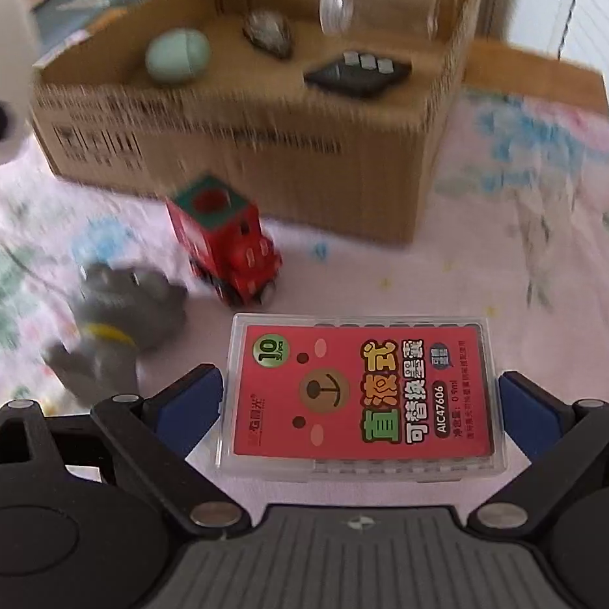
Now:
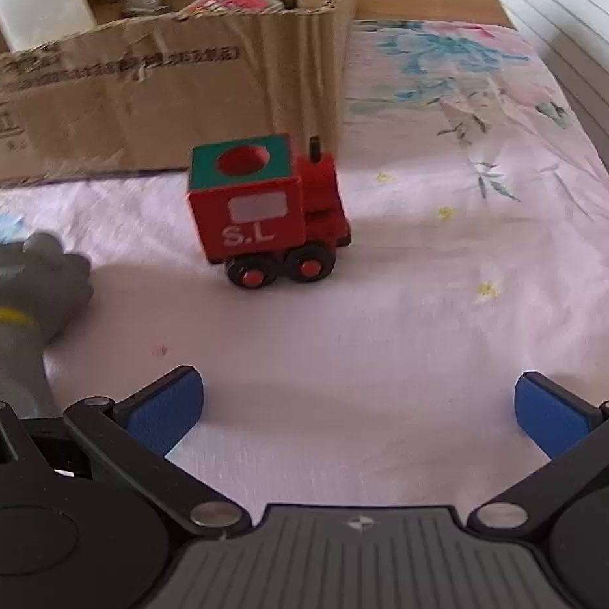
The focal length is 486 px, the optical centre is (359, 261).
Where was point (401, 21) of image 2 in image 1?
[504, 93]
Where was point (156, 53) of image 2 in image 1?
[268, 129]
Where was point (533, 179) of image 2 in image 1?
[578, 294]
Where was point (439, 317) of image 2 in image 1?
hidden
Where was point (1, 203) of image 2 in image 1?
[111, 207]
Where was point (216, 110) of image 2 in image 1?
[314, 186]
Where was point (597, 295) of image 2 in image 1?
hidden
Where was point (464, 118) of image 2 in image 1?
[533, 219]
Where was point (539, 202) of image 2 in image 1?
[575, 318]
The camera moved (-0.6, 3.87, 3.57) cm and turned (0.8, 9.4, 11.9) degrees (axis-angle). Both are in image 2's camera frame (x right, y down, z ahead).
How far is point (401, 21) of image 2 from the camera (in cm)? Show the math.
Same point in image 1: (504, 93)
Lens distortion: too large to triangulate
Depth by eye ≈ 32.8 cm
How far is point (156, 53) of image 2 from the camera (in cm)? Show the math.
Same point in image 1: (268, 129)
Lens distortion: too large to triangulate
Depth by eye ≈ 16.6 cm
